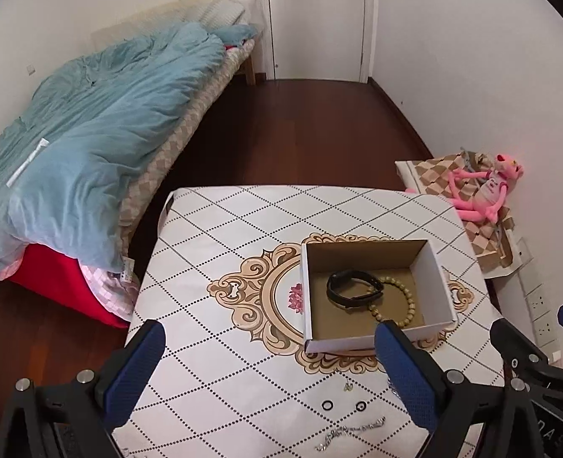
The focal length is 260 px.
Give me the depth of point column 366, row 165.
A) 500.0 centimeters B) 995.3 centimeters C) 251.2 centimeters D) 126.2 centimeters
D
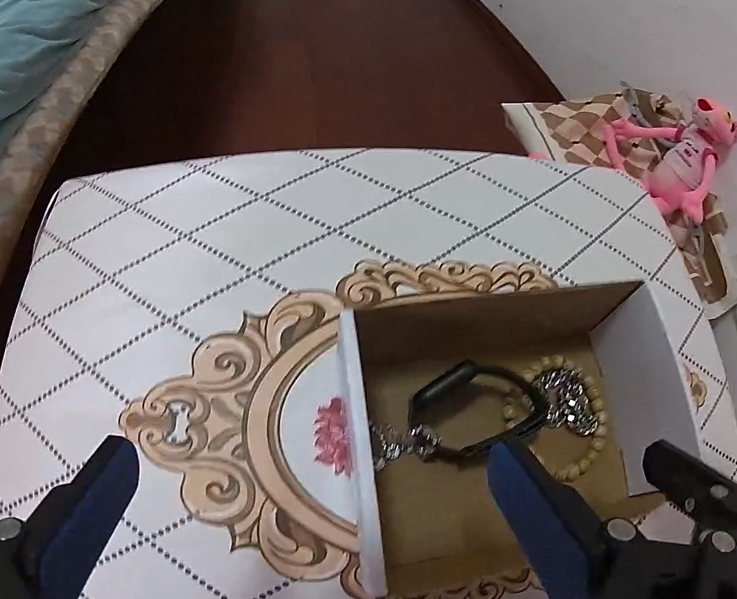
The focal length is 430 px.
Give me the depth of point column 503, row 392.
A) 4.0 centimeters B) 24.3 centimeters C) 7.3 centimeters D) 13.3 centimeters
B
